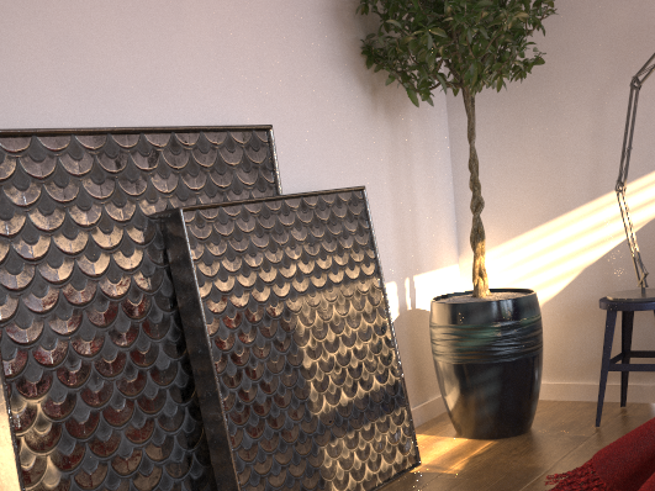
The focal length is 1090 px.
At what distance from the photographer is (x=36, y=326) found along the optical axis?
266 centimetres

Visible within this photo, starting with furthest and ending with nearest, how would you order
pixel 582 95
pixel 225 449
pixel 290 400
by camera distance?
pixel 582 95 > pixel 290 400 > pixel 225 449

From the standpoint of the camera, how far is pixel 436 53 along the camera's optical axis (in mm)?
4011

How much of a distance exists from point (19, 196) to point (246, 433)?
947mm

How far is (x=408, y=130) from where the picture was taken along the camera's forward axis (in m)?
4.56

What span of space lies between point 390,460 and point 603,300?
44.0 inches

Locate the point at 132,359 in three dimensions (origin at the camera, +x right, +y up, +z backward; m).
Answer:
(-0.52, -0.31, -2.93)

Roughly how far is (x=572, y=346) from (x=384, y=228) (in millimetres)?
1021

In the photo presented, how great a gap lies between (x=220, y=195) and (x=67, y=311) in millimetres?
733

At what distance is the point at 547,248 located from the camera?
4.69 m

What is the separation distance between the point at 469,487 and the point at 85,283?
1.49m

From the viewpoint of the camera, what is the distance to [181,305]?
121 inches

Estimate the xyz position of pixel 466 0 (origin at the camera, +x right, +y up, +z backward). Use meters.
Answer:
(0.50, 0.88, -4.00)

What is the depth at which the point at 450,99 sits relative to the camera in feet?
15.9

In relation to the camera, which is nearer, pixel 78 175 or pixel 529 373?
pixel 78 175

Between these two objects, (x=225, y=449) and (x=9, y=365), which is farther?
(x=225, y=449)

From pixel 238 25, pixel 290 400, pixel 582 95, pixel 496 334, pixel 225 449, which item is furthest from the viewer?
pixel 582 95

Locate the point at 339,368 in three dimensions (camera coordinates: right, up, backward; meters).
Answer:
(0.04, -0.40, -3.58)

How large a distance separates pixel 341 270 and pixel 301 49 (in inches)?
32.1

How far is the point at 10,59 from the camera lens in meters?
2.79

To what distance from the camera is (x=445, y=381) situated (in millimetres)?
4180

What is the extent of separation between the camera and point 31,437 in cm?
261

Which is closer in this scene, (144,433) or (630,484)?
(630,484)
